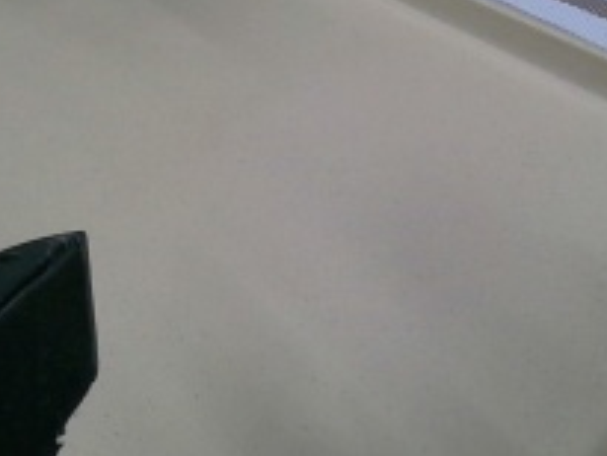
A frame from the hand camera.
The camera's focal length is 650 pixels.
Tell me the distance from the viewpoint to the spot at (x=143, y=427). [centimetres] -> 15.0 cm
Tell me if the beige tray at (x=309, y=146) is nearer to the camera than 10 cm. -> No
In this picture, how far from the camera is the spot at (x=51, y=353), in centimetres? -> 7.6 cm
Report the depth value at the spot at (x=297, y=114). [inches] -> 8.0 in
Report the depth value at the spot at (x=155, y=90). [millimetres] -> 223 mm
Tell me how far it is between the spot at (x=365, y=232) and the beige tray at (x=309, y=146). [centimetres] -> 3.7 cm
